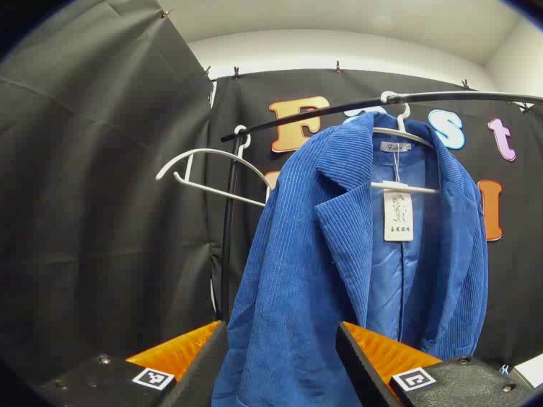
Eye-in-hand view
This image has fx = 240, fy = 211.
Query: how far away is the blue corduroy jacket at x=323, y=276 from the camera in this shot
Give it in cm. No need to be exact. Just the number.
Result: 23
Query: how far away is the spot at x=433, y=362 from the camera in this shot
Give it in cm. No need to be exact. Just the number.
Result: 6
Query: how far away is the spot at x=142, y=176 from the camera in this shot
Give it in cm. No need to be exact. Just the number.
Result: 63
Query: how far away is the spot at x=399, y=97 from the camera in this shot
Give it in cm. No need to be exact. Just the number.
Result: 29
Query: how far away is the black rail at x=417, y=99 from the camera in this shot
Give it in cm. No need to be exact. Just the number.
Result: 28
Query: how far away is the spot at x=456, y=106 from the camera in this shot
Give it in cm. No need to be exact. Just the number.
Result: 76
Query: How far apart, point to point, are the black rail at x=417, y=99 and the spot at x=399, y=97, in cm? No need to be exact. Just the number.
Result: 3
Query: The spot at x=211, y=158 and the spot at x=334, y=284: which one is nearer to the camera?
Result: spot at x=334, y=284
